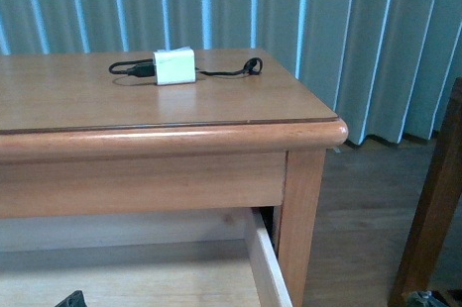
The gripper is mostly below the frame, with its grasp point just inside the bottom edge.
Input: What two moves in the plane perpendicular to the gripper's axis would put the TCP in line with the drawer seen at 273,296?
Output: 5.1 cm right, then 18.2 cm down
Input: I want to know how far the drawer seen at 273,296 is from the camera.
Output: 36.8 cm
